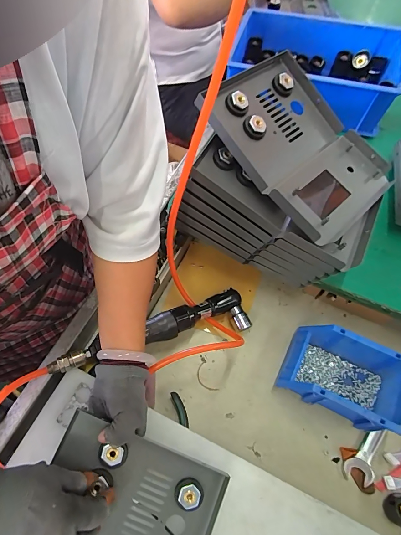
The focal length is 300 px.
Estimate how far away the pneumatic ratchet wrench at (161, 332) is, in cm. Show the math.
Edges: (47, 372), (241, 304)
Real span parallel to the image plane ≈ 30.7 cm
Span in pixels = √((241 - 47)² + (372 - 304)²) = 206 px
Distance = focal length · real span / span in pixels = 300 · 30.7 / 206 = 44.7 cm
